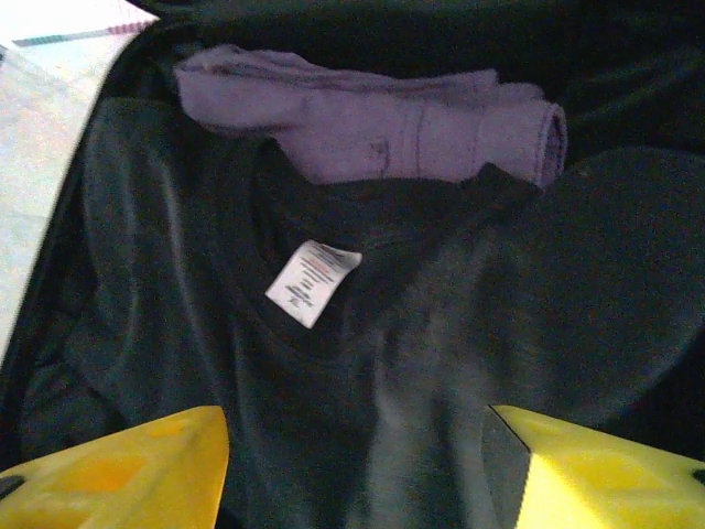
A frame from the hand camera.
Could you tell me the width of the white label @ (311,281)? 4.1 cm.
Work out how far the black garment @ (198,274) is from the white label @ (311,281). 6.3 cm.
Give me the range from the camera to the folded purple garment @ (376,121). 25.0 cm.
